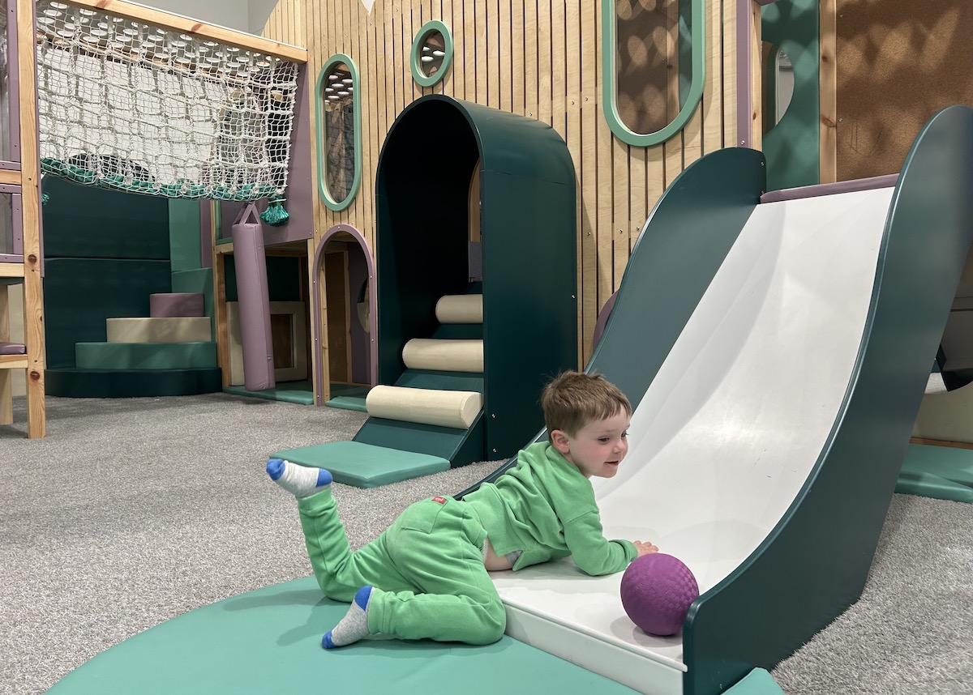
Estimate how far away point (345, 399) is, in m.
5.951
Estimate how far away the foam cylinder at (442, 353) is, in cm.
370.1
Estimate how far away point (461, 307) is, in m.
3.859
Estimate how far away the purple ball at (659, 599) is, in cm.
133.7
